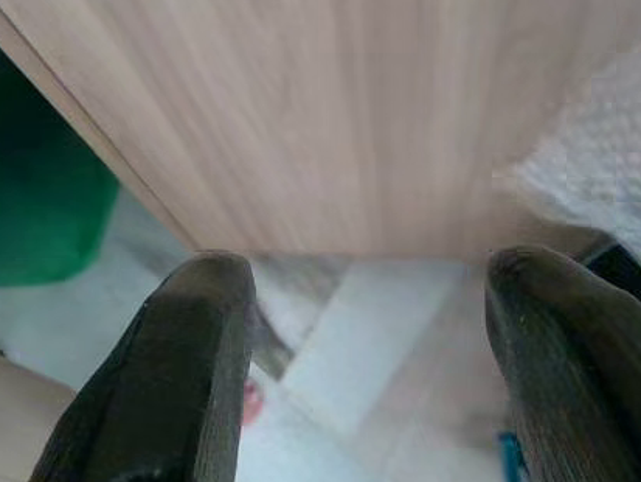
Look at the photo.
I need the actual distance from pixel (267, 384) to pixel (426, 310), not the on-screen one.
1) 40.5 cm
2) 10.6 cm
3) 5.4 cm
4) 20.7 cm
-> 4)
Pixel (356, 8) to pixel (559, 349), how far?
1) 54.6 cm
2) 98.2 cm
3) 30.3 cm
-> 3)
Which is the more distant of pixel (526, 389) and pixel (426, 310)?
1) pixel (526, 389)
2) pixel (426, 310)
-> 2)
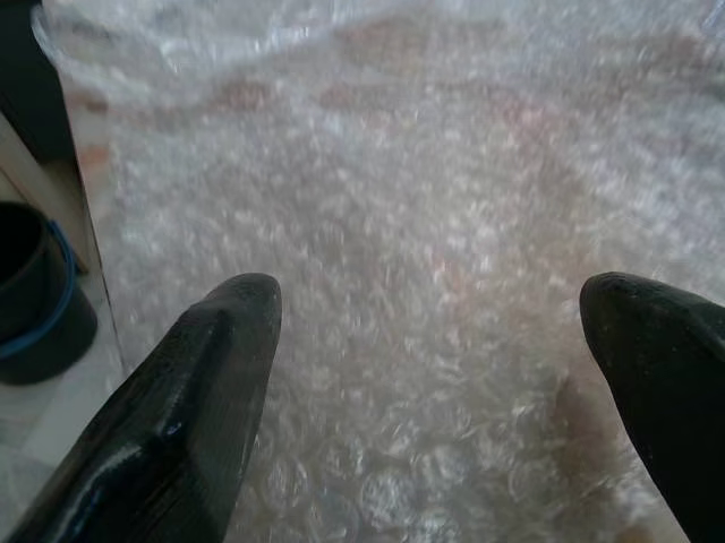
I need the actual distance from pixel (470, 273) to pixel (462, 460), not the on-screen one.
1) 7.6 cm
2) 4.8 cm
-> 2)
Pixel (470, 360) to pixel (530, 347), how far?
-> 1.5 cm.
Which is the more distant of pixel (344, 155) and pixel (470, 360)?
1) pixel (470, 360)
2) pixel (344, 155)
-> 2)
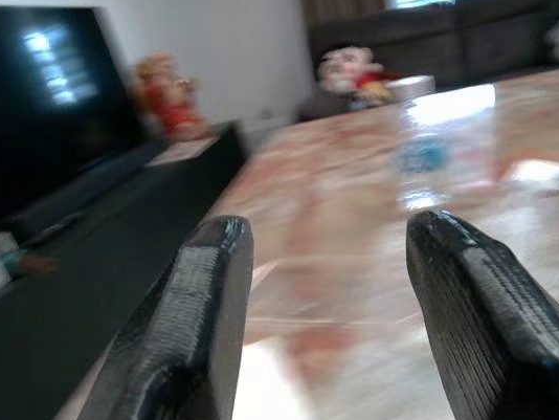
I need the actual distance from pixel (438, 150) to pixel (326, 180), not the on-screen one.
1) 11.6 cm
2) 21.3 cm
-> 2)
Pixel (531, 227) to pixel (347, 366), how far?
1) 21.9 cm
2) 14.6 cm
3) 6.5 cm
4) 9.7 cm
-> 1)
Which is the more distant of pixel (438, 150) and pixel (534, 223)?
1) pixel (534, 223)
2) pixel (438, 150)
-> 2)
